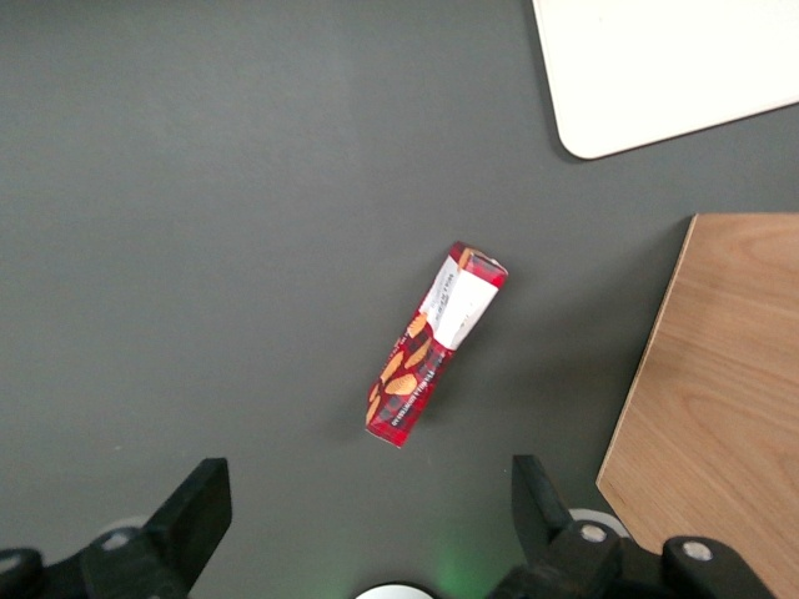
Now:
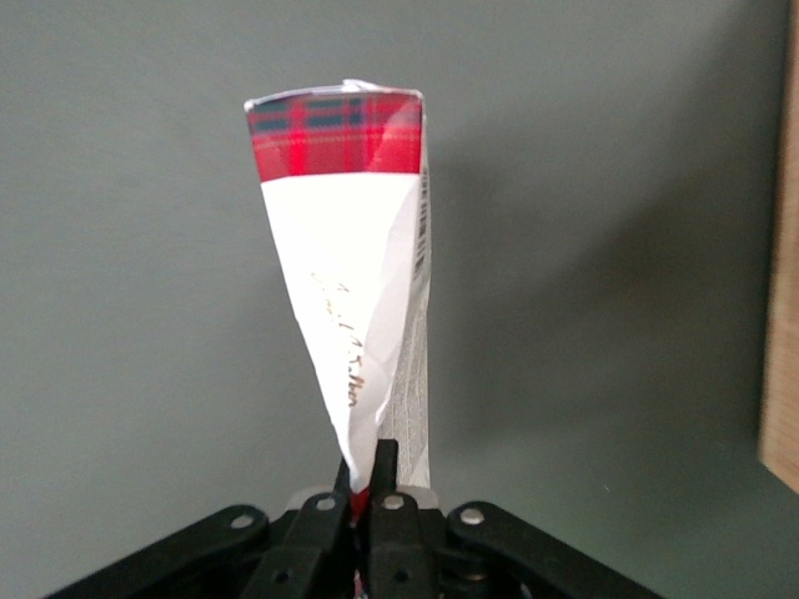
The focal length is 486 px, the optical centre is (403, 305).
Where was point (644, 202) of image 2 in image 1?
[583, 313]
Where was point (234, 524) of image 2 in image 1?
on the gripper
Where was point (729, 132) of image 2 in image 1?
[635, 295]
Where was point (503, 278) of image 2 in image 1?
[497, 323]
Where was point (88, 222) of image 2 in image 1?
[294, 202]
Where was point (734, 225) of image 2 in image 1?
[623, 343]
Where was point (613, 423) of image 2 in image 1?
[523, 430]
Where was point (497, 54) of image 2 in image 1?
[539, 211]
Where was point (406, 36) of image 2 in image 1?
[499, 184]
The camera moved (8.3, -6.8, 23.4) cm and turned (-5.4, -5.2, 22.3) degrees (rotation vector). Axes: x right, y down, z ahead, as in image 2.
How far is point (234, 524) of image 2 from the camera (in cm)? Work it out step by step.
Same point in image 1: it moves with the camera, so can't triangulate
Depth ~ 10.6 cm
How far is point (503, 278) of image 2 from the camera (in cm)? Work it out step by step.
Same point in image 1: (497, 323)
Lens distortion: small
With the camera's turn undone = (497, 323) rotated by (5.4, 5.2, -22.3) degrees = (534, 231)
Shift in y = 231 - 278 = -47 px
Pixels from centre = 231 - 305 = -74 px
Depth = (focal length * move down - pixels from centre * move ahead) / shift = (486 * (-6.8) - (-74) * 23.4) / (-47) = (-3304.8 - (-1731.6)) / (-47) = -1573.2 / (-47) = 33.5 cm
